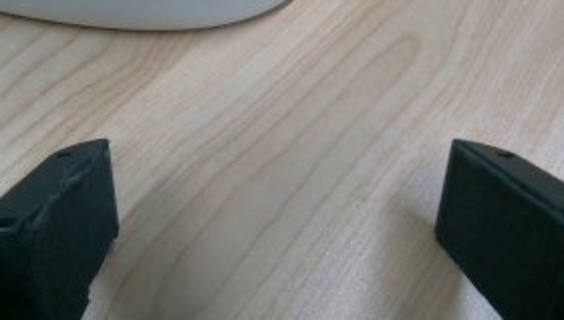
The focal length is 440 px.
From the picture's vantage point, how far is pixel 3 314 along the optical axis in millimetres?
62

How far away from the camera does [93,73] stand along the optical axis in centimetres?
12.1

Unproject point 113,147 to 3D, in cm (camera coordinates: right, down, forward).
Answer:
(-4.4, -0.3, 11.1)

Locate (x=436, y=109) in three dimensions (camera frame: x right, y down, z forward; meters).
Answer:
(0.042, -0.014, 0.124)

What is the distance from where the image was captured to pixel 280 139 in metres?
0.116

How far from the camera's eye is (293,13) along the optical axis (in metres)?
0.137

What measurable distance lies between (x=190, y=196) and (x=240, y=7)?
56 mm

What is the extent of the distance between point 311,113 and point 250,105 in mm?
17

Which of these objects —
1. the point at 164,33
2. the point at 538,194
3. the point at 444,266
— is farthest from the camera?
the point at 164,33

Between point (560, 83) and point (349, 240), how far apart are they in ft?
0.264

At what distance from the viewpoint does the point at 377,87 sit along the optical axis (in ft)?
0.415

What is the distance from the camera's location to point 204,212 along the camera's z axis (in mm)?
105

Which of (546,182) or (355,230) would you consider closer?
(546,182)

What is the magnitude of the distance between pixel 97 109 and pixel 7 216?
5.9cm

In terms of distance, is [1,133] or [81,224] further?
[1,133]

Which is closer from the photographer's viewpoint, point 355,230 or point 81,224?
point 81,224

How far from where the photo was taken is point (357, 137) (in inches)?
4.66

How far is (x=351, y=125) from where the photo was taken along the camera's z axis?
12.0 centimetres

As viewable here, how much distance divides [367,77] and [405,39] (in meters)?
0.019

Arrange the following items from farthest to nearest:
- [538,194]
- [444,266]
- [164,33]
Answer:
[164,33] → [444,266] → [538,194]

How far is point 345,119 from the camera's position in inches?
4.75

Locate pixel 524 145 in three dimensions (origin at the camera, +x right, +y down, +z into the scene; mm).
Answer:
(64, -4, 121)
